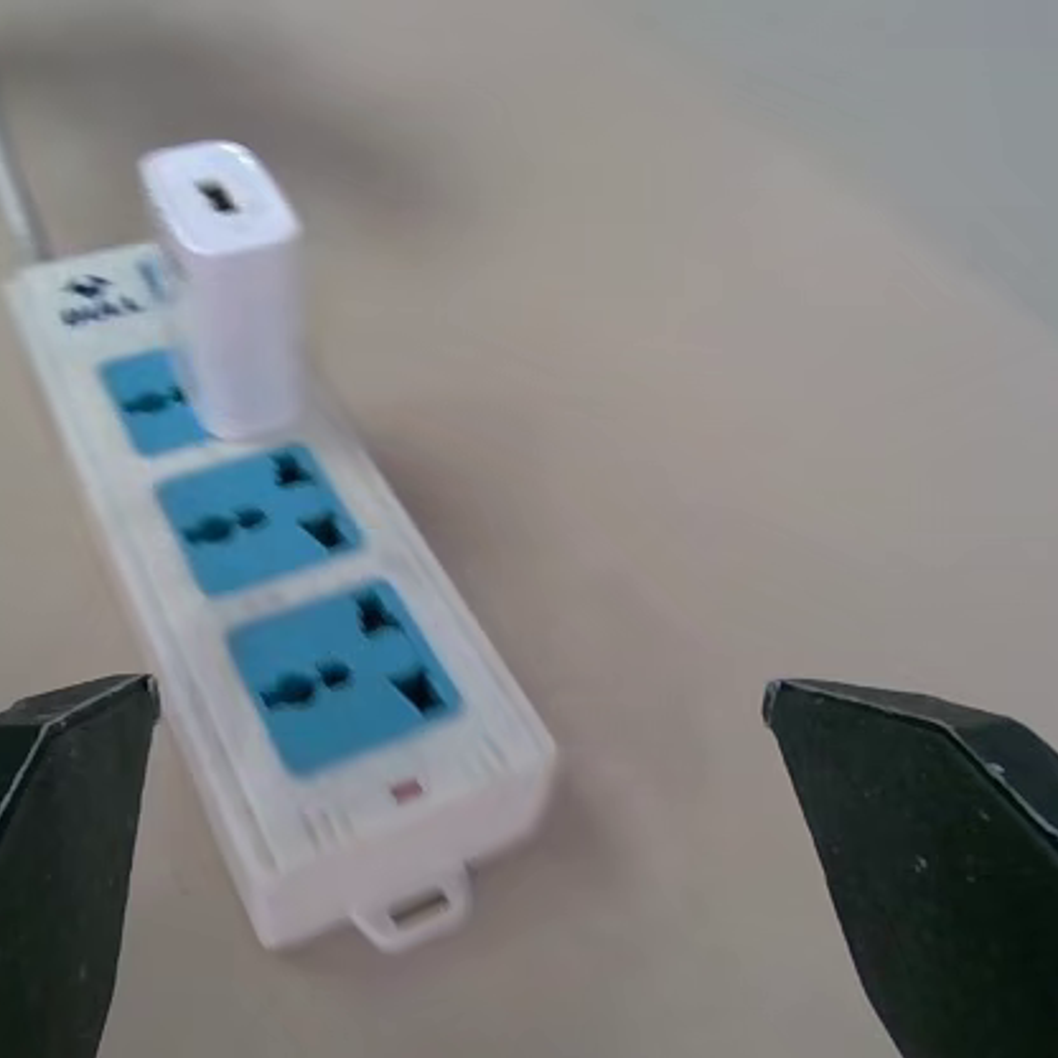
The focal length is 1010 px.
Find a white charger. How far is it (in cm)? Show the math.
Pixel: (230, 230)
Endpoints: (208, 142), (264, 432)
Size in pixels = √((264 − 208)² + (432 − 142)²) = 295 px
Actual size ≈ 5.9 cm
Distance = focal length × actual size ÷ size in pixels = 1010 × 5.9 ÷ 295 = 20.2 cm
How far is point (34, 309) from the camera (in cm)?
24.2
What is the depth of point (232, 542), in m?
0.202
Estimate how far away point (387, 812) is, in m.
0.168
